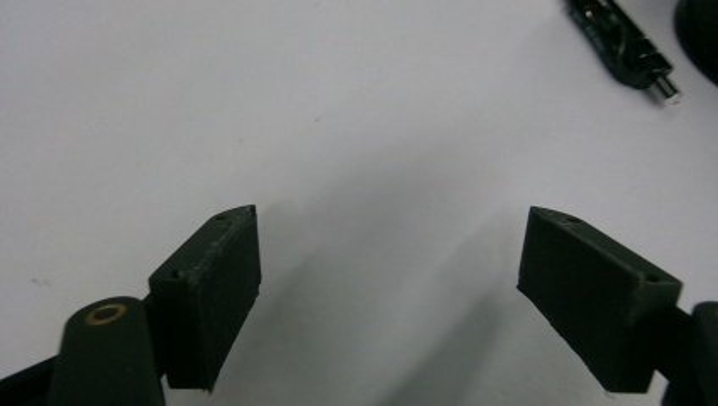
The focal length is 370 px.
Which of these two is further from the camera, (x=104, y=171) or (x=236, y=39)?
(x=236, y=39)

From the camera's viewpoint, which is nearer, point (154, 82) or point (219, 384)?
point (219, 384)

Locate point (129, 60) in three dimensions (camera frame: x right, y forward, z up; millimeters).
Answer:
(-97, 154, 60)

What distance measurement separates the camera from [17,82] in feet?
0.490

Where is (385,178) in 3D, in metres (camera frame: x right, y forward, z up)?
(0.009, 0.131, 0.009)

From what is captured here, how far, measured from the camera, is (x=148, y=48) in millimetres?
156

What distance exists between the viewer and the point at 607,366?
0.069 m

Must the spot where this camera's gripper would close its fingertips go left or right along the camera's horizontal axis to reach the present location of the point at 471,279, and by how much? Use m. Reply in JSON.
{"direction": "right", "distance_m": 0.026}

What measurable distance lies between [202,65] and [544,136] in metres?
0.139

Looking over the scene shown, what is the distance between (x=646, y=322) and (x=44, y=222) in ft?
0.560

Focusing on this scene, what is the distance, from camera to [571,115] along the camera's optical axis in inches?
5.57

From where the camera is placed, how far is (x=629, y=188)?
0.129 m

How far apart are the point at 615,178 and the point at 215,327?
0.138 metres

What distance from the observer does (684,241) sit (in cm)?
12.1

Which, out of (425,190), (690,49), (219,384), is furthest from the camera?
(690,49)

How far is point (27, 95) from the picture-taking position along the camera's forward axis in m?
0.147

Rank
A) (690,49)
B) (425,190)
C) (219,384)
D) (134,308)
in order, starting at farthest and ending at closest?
(690,49) > (425,190) > (219,384) > (134,308)

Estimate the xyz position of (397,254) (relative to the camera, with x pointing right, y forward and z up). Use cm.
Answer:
(1.2, 12.1, -1.7)

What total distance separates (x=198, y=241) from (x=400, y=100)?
98 mm

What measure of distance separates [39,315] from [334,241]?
95 mm

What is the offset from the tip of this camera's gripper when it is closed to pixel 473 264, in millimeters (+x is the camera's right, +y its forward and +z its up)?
(27, 6, -12)

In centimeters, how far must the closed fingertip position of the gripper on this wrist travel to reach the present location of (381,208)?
1.4

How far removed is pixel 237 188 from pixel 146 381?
0.089 meters

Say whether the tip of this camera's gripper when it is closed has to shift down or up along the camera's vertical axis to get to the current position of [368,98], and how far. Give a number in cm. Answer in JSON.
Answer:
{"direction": "up", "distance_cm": 4.9}

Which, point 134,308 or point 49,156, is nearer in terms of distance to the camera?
point 134,308

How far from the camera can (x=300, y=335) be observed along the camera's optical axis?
11.1 centimetres

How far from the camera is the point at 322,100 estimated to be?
0.145 m
